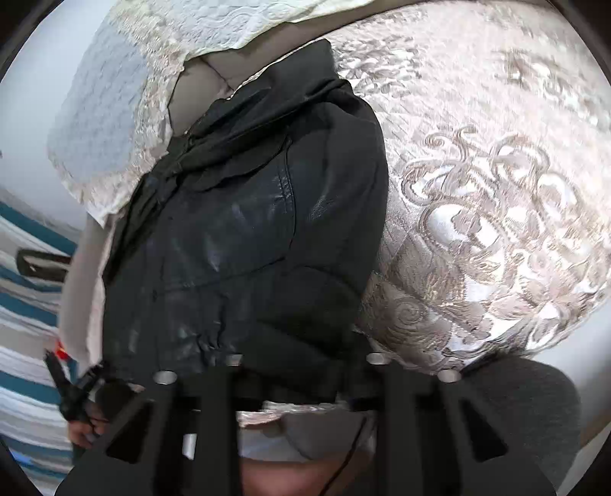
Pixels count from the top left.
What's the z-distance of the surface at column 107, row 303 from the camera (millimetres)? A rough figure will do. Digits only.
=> 371
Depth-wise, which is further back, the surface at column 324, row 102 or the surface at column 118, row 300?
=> surface at column 118, row 300
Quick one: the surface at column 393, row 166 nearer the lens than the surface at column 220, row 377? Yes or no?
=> No.
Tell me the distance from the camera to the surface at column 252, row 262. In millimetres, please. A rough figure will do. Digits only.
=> 165
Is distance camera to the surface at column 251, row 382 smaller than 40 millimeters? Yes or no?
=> No.
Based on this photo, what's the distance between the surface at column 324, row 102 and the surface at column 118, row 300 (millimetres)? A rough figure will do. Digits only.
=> 422
